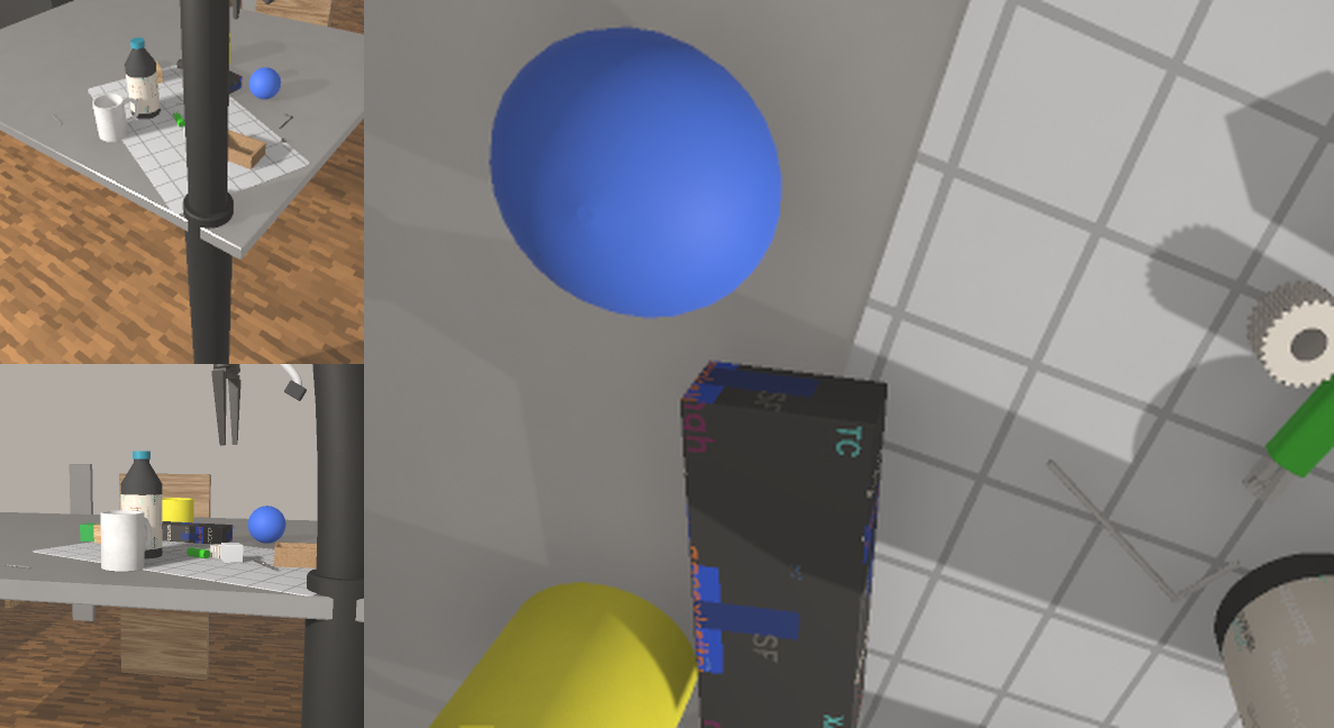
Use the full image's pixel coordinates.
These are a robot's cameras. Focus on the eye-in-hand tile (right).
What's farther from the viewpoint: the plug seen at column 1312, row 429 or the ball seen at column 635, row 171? The plug lies farther out.
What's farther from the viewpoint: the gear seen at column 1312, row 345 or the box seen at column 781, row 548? The box lies farther out.
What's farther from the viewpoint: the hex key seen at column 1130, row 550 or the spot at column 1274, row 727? The hex key seen at column 1130, row 550 lies farther out.
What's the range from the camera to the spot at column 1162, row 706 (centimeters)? 34.1 centimeters, roughly.
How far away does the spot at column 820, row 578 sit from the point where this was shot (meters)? Roughly 0.299 meters from the viewpoint.
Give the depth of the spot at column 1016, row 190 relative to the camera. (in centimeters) That's 26.5 centimeters.
